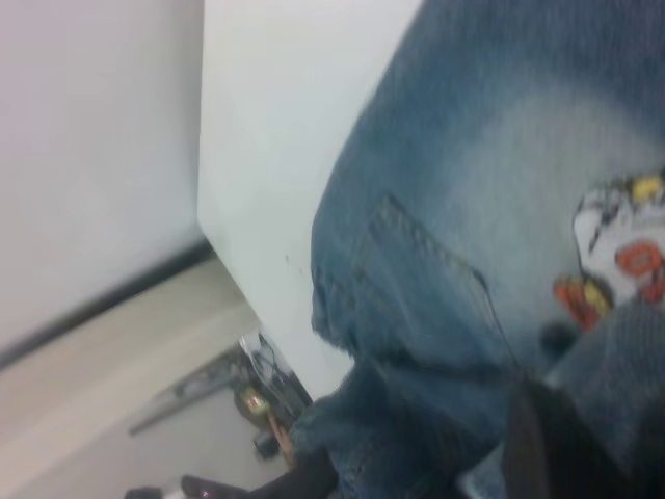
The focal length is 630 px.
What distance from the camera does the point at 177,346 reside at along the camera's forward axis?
104.0 centimetres

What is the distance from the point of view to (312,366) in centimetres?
80.2

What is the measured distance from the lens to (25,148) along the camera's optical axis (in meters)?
0.524

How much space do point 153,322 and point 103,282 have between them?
0.370ft

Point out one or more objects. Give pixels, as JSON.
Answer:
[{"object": "back pocket", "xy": [416, 280]}]

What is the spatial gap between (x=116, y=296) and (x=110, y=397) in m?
0.160

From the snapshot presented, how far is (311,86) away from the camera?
34.8 centimetres

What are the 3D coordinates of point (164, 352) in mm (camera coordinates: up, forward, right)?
(-158, 1029, -263)

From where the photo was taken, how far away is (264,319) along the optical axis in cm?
92.1

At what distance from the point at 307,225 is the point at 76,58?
0.207 meters

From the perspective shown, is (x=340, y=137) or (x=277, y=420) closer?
(x=340, y=137)

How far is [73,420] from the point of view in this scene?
965 millimetres

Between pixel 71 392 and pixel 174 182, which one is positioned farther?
pixel 71 392

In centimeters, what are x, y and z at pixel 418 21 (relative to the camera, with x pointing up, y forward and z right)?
(8.5, 23.0, 3.3)

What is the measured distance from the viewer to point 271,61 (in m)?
0.378

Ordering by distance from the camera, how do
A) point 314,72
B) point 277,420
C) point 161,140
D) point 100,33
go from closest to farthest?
point 314,72
point 100,33
point 161,140
point 277,420

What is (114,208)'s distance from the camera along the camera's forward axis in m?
0.732

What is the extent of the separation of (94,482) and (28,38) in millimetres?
3411
